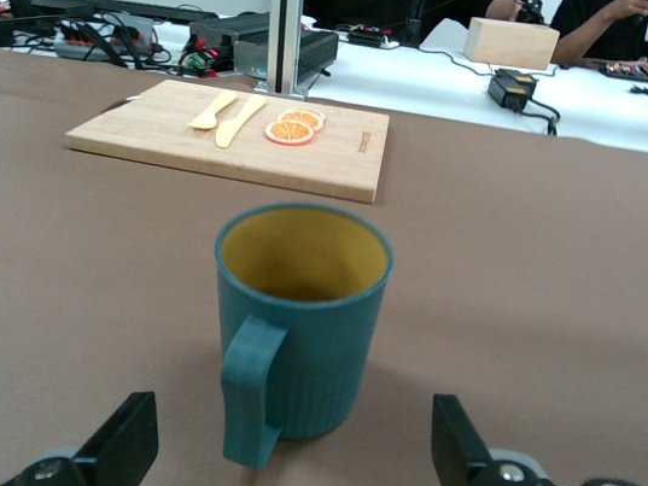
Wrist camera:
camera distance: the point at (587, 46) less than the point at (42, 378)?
No.
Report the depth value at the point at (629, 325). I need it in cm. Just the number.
34.5
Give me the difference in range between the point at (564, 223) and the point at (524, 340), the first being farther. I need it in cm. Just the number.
15.3
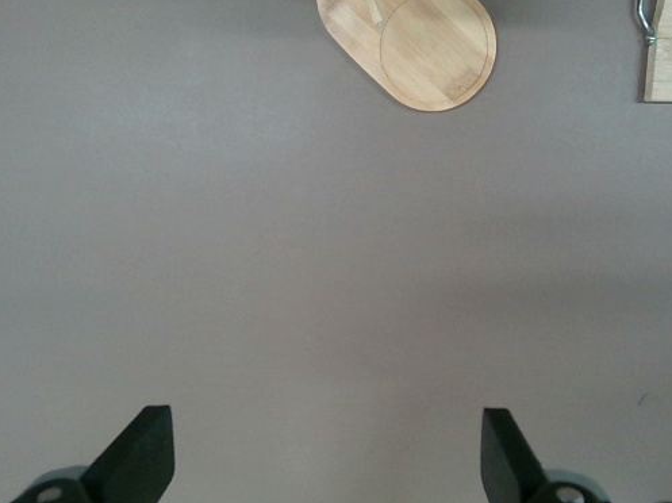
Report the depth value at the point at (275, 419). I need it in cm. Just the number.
67.4
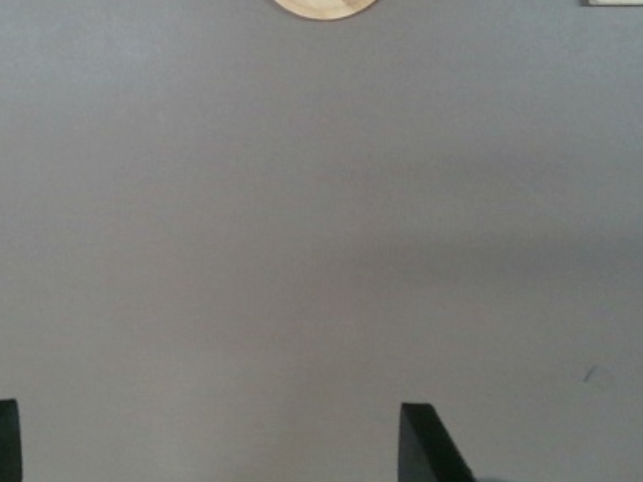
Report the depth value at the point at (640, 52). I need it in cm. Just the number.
61.5
